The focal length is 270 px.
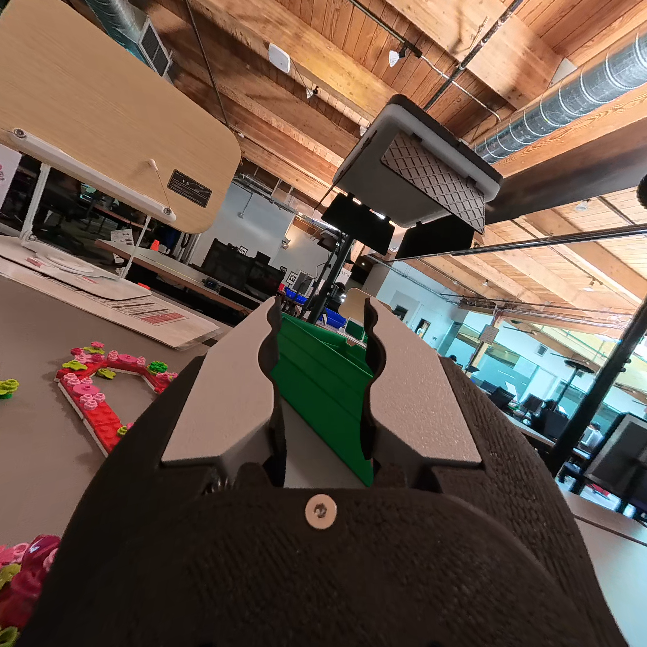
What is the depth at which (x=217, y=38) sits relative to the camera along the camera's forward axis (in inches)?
144.99

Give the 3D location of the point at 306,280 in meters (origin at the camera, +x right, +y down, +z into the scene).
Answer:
(-0.238, -0.588, 3.716)

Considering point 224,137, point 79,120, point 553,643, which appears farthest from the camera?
point 224,137

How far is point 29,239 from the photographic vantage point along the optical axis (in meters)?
0.455

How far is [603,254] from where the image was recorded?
3912mm

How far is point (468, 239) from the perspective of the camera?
1.406 feet

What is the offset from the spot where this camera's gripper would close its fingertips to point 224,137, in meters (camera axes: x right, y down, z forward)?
(-0.199, -0.361, 0.395)

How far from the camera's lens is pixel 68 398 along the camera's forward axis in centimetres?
20.3

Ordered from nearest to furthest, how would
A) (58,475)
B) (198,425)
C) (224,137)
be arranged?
(198,425) → (58,475) → (224,137)

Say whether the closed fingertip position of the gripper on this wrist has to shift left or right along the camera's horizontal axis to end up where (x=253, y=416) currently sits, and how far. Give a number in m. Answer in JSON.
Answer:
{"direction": "left", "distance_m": 0.018}

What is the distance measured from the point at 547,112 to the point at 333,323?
76.48 inches

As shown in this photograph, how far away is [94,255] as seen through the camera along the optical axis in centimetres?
387.5

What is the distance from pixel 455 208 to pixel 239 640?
42.5 cm

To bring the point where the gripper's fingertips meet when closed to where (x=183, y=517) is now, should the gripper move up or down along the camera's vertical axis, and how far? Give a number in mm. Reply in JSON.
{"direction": "down", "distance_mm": 49}

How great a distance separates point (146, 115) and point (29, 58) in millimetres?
142

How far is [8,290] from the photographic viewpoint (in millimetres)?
310

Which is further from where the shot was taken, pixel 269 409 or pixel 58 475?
pixel 58 475

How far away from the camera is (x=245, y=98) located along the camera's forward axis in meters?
4.070

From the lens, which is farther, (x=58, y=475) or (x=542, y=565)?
(x=58, y=475)

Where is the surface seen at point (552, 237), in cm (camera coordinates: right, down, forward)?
(304.9, -114.2, 361.4)

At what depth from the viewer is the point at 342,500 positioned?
52 mm

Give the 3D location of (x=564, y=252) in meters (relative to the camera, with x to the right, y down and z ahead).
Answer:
(3.863, -1.140, 4.343)

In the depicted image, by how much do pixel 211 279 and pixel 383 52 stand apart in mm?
2975

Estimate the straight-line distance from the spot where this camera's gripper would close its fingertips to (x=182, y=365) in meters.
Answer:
0.267

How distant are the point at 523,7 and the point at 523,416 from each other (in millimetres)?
5338

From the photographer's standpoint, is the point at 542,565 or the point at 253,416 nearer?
the point at 542,565

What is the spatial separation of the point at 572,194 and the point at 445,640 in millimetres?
2767
